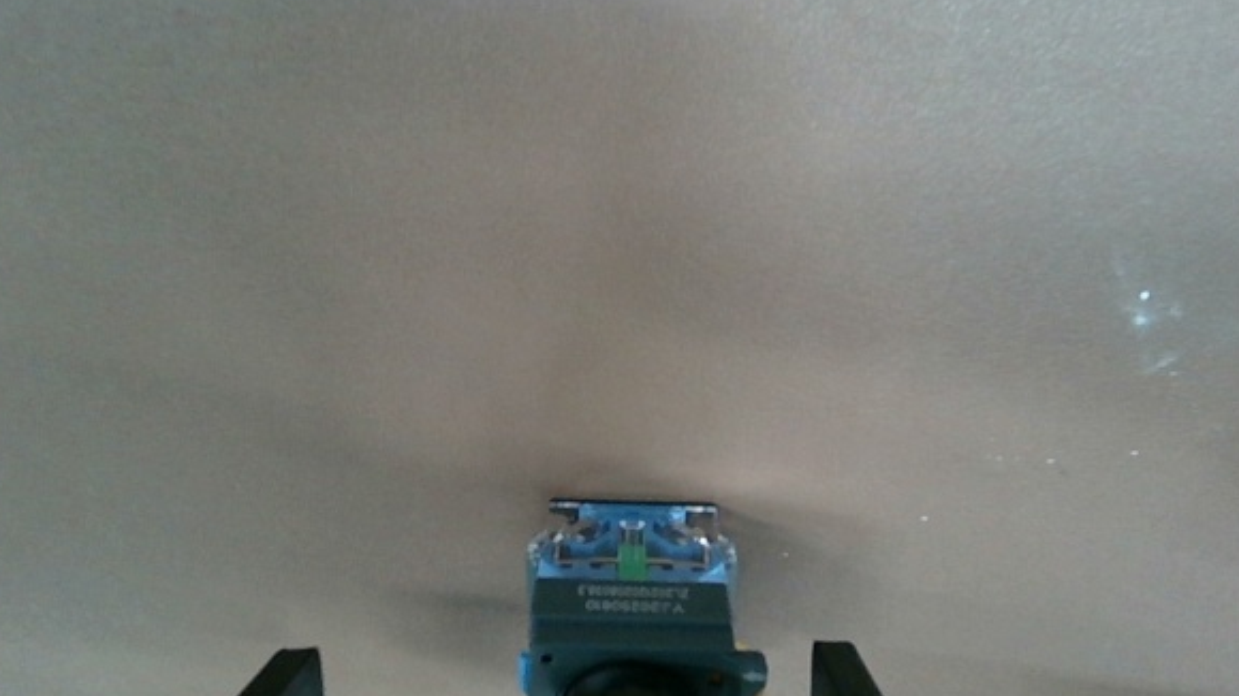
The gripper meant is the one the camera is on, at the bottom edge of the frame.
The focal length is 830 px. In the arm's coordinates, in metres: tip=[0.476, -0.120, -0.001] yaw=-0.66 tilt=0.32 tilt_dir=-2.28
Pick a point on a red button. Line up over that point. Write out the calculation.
Red button: pixel (631, 652)
Where the gripper would land: (575, 628)
Offset right in the picture ≈ 0.012 m
Offset up in the picture ≈ 0.028 m (measured parallel to the ground, though from here the point appears below the landing spot)
Picture right, in the arm's axes = (cos(yaw), sin(yaw)) = (cos(-0.66), sin(-0.66)) = (0.790, -0.613)
Picture up, in the arm's axes = (-sin(yaw), cos(yaw)) = (0.613, 0.790)
Move = offset right · picture right + offset up · picture up = 0.012 · (0.790, -0.613) + 0.028 · (0.613, 0.790) = (0.027, 0.015) m
Goal = tip + move = (0.476, -0.120) + (0.027, 0.015) = (0.503, -0.105) m
Length of the move = √(0.027² + 0.015²) = 0.031 m
Lined up before moving (within 0.02 m)? 0.031 ≥ 0.02, so no
